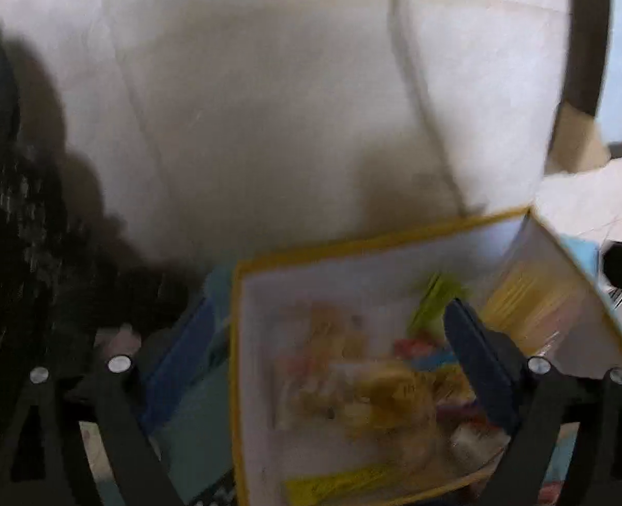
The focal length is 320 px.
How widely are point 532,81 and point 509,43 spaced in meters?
0.058

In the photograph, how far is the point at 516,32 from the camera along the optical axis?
21.1 centimetres

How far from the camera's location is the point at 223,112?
0.860ft

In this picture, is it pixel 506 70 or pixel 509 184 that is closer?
pixel 506 70

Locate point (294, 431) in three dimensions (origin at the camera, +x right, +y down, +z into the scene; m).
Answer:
(-0.018, 0.174, 0.275)

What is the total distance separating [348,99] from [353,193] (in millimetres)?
110

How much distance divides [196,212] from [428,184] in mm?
268

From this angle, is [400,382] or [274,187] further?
[274,187]

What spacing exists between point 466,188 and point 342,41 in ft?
0.768

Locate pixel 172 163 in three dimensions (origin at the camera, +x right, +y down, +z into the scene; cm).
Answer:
(-14.3, -8.8, 29.4)

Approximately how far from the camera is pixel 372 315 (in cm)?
36.1

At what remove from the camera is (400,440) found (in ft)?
0.773

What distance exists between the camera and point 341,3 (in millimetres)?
199

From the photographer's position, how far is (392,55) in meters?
0.235

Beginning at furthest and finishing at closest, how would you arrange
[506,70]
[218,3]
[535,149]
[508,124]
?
[535,149], [508,124], [506,70], [218,3]

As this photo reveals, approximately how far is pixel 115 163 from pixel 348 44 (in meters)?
0.262

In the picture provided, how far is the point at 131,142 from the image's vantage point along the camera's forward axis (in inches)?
10.64

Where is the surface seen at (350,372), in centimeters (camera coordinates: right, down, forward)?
(3.4, 10.9, 27.4)

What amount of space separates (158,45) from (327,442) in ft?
1.280

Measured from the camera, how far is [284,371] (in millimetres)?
304

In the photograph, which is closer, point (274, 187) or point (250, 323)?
point (250, 323)

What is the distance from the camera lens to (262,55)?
0.747 ft

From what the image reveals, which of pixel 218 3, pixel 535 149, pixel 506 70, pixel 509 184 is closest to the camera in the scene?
pixel 218 3
